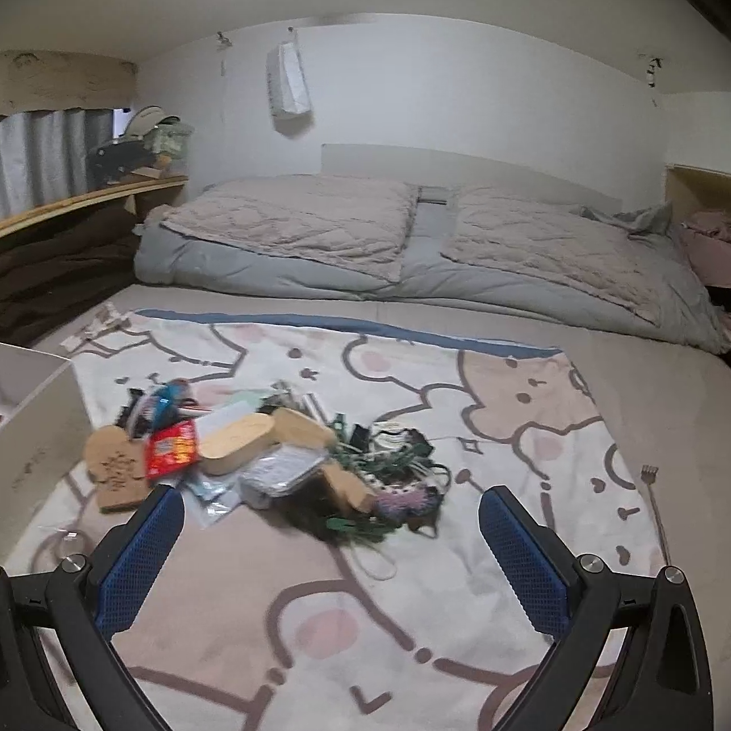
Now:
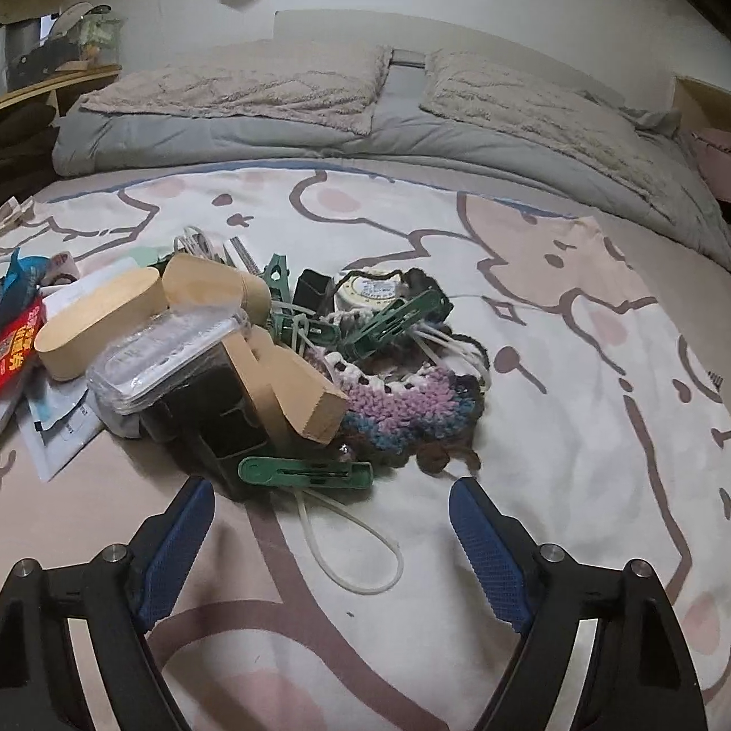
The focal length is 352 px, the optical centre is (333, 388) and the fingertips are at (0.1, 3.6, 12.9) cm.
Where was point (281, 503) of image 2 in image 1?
[341, 541]
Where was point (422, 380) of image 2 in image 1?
[412, 488]
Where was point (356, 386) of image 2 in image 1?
[380, 490]
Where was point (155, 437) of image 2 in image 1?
[281, 509]
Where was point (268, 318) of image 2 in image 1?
[337, 453]
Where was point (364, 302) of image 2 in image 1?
[387, 444]
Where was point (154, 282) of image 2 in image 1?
[272, 427]
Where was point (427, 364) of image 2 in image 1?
[415, 480]
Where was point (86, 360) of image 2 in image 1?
[235, 466]
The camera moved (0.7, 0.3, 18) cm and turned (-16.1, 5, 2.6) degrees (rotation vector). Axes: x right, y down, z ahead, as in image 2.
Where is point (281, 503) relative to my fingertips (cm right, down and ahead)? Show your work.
Same point in image 1: (341, 541)
Lens distortion: too large to triangulate
Depth ~ 13.6 cm
Right of the camera ~ -2.1 cm
Down from the camera ~ 4.6 cm
Offset = (right, down, depth) - fingertips = (-2.1, 4.6, 13.6) - (0.1, 3.6, 12.9) = (-2.2, 1.0, 0.7) cm
Would the fingertips close on that exact spot? maybe
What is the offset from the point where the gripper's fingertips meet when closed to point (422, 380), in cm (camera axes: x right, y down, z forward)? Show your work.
Same point in image 1: (412, 488)
Lens distortion: too large to triangulate
Depth ~ 15.5 cm
Right of the camera = (x - centre x) * depth / focal length = (422 - 333) * 15.5 / 352 = 3.9 cm
Down from the camera = (y - centre y) * depth / focal length = (380 - 388) * 15.5 / 352 = -0.4 cm
Offset = (right, down, depth) - fingertips = (3.9, -0.4, 15.5) - (0.1, 3.6, 12.9) = (3.8, -4.0, 2.6) cm
Would the fingertips close on that exact spot? no
